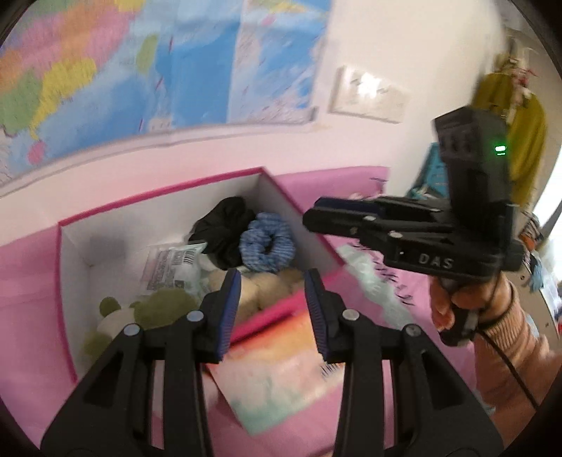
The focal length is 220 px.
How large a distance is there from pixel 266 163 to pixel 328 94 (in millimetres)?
152

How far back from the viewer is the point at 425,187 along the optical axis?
0.707m

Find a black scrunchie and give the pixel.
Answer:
(224, 229)

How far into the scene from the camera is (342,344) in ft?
0.211

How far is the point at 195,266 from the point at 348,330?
198mm

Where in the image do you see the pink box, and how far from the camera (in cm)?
(288, 202), 25.3 cm

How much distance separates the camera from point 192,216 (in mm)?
252

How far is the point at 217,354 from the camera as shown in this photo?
61mm

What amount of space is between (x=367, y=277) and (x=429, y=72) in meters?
0.541

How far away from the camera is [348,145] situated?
392 millimetres

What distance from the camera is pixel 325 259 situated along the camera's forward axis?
22.3 cm

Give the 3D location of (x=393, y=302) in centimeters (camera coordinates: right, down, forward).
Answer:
(18.1, 12.2, 27.4)

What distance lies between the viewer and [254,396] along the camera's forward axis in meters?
0.125

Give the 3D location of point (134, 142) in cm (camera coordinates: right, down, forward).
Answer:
(-15.8, -9.0, 19.5)

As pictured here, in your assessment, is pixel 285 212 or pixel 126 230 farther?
pixel 285 212

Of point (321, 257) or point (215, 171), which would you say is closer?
point (321, 257)

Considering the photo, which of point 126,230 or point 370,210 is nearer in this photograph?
point 370,210

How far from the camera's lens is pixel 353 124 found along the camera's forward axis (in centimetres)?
35.8

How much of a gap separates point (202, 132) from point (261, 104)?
0.085 metres
